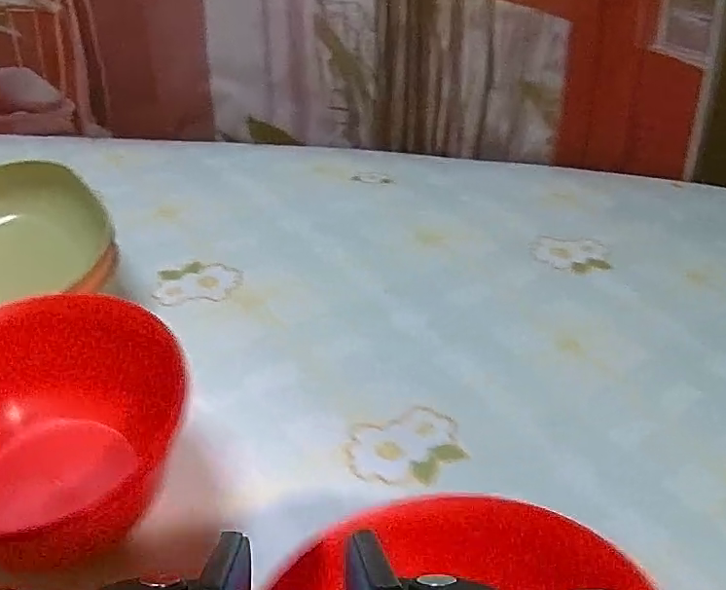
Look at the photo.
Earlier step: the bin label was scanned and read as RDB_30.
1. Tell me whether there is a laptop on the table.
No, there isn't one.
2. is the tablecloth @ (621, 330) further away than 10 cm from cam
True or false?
True
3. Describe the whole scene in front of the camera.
A table covered with a pale, flower-patterned cloth holds two red bowls in the foreground and a green dish at the left edge. The dark tips of a gripper show at the bottom, near one of the red bowls. Behind the table is a blurry backdrop of red, pink and whitish patterned areas.
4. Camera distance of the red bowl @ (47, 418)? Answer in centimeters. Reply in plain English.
The scene depth at the red bowl @ (47, 418) is 27.8 cm.
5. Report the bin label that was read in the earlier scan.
RDB_30
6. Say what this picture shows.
It shows bowls on a table with a pale floral covering, seen from just above a dark two-fingered gripper.
